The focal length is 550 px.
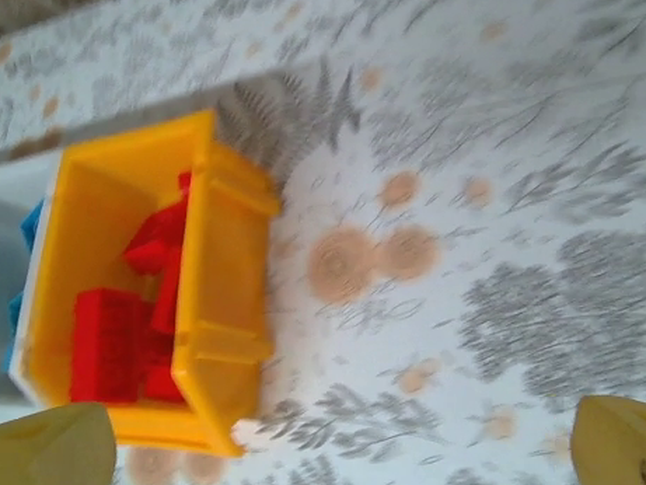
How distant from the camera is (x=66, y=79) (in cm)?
51.7

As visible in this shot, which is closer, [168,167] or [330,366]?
[330,366]

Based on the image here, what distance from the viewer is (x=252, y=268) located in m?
0.330

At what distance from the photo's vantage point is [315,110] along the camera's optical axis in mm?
361

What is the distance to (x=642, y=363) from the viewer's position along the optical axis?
0.237m

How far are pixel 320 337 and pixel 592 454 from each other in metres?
0.233

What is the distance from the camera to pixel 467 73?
314 millimetres

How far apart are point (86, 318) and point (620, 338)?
279mm

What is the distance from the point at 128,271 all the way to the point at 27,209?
126mm

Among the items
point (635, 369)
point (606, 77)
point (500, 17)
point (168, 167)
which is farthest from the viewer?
point (168, 167)

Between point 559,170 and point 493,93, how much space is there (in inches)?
2.37

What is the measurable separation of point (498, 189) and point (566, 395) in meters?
0.107

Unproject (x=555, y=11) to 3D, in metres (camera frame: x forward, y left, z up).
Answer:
(0.297, -0.131, 0.129)

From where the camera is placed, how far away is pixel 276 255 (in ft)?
1.136

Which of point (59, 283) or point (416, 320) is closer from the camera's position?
point (416, 320)

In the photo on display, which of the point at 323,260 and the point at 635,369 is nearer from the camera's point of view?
the point at 635,369

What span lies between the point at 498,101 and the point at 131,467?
12.59 inches

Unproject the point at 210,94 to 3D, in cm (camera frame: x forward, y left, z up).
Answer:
(41.4, 8.5, 11.3)

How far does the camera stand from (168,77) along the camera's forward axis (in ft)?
1.456

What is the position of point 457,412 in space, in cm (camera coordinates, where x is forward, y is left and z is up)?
(27.0, -6.6, -8.3)

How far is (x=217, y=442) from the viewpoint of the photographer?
0.931ft

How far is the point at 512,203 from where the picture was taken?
0.282 meters

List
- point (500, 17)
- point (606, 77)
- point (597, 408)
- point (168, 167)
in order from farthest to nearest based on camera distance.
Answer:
point (168, 167)
point (500, 17)
point (606, 77)
point (597, 408)
